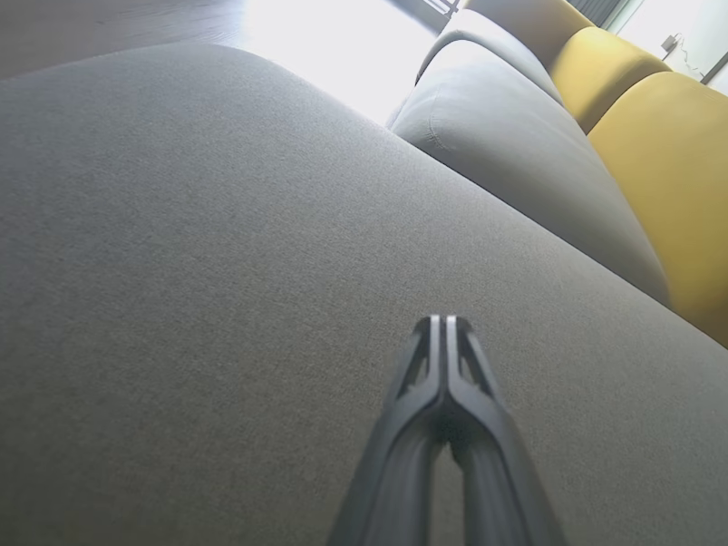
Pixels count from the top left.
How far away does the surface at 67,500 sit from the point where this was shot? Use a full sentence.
From the lens, the surface at 67,500 is about 6.3 inches away.
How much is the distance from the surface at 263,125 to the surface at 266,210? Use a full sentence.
Going straight from the surface at 263,125 to the surface at 266,210 covers 4.2 inches.
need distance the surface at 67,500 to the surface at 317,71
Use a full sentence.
Taking depth into account, the surface at 67,500 and the surface at 317,71 are 60.2 inches apart.
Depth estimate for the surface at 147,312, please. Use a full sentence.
Measured from the camera, the surface at 147,312 is 8.2 inches away.
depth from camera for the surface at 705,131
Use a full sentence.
Judging by eye, the surface at 705,131 is 35.3 inches from the camera.
